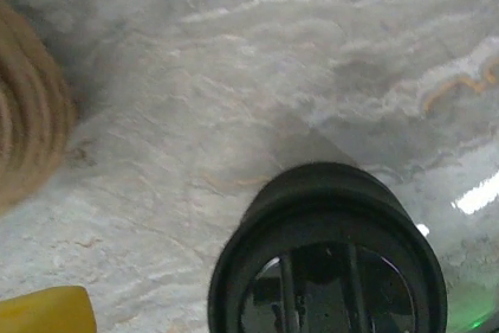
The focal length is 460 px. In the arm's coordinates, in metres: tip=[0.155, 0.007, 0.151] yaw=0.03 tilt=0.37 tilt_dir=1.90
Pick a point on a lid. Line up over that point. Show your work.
Lid: at (329, 293)
Spot straight below the gripper: (342, 214)
Offset right in the image ~ -0.004 m
Offset up in the image ~ -0.026 m
Image right, in the arm's axes = (cos(yaw), sin(yaw)) = (cos(0.03), sin(0.03)) = (1.000, 0.030)
Image up, in the arm's axes = (-sin(yaw), cos(yaw)) = (-0.030, 1.000)
Move = offset right * image right + offset up * image up = -0.004 * (1.000, 0.030) + (-0.026) * (-0.030, 1.000) = (-0.003, -0.026) m
Target = tip + move = (0.155, 0.007) + (-0.003, -0.026) = (0.152, -0.019) m
Length of the move = sqrt((-0.003)**2 + (-0.026)**2) = 0.026 m
Lined up to begin with (within 0.02 m)? 0.026 >= 0.02, so no
